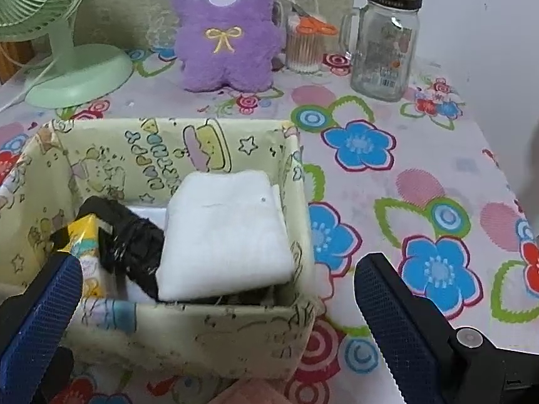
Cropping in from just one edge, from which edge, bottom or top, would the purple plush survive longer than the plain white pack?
bottom
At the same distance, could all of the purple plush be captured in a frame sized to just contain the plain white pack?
no
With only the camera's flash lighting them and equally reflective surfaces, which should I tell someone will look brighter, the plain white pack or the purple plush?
the plain white pack
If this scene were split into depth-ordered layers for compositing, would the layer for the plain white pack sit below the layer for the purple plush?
no
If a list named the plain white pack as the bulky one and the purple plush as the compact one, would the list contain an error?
yes
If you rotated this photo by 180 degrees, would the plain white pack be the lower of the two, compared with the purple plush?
no
